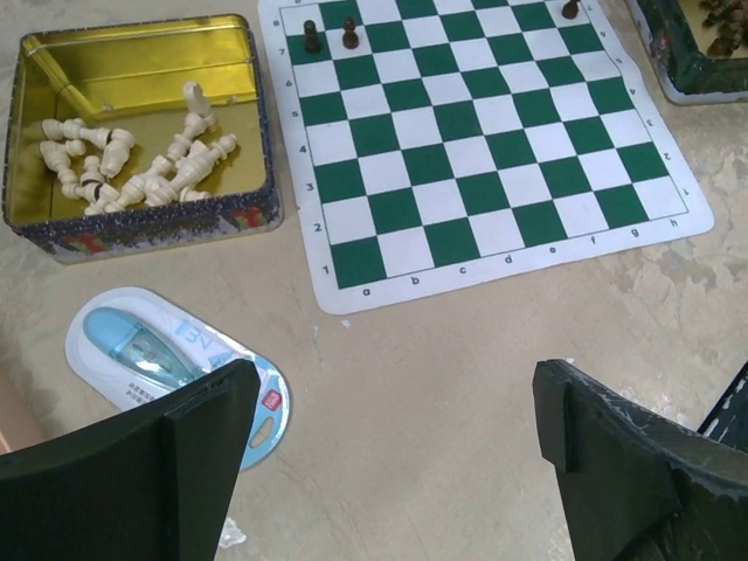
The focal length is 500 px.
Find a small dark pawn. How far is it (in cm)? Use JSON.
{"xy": [312, 40], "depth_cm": 44.6}
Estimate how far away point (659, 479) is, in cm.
7.6
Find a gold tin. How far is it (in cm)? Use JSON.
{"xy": [102, 75], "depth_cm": 41.1}
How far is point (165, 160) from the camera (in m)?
0.379
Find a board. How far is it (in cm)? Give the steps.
Pixel: (487, 163)
Opposite edges: (289, 160), (644, 87)
Size in the image = √((644 − 289)² + (160 − 87)²) = 362 px
True size ≈ 33.3 cm
Distance = focal length × true size ÷ size in the image = 500 × 33.3 ÷ 362 = 46.0 cm
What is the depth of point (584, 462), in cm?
11.1
